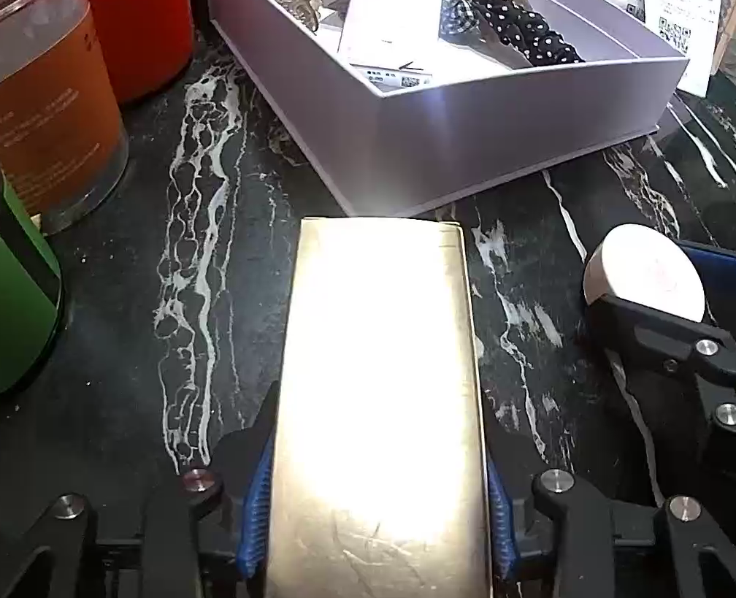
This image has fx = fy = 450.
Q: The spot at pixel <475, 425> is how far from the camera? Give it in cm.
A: 9.3 cm
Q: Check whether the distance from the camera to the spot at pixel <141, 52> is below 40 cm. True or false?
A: true
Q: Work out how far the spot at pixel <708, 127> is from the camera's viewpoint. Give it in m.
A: 0.257 m
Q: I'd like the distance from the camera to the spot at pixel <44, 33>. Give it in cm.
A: 9.8 cm
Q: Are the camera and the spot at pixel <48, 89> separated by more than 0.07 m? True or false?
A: true
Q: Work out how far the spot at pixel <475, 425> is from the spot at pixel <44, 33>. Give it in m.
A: 0.172 m
